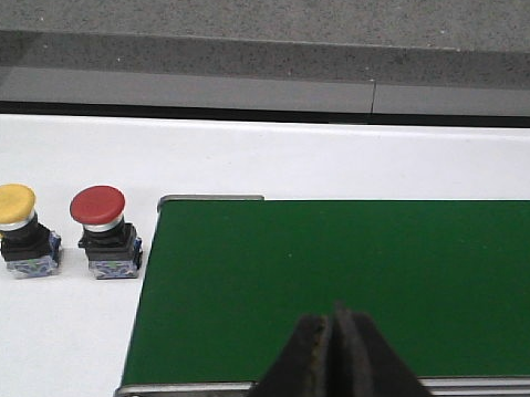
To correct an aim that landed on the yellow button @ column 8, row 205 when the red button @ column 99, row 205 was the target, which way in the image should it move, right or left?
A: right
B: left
A
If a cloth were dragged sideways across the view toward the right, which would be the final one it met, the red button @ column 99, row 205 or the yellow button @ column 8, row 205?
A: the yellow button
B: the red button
B
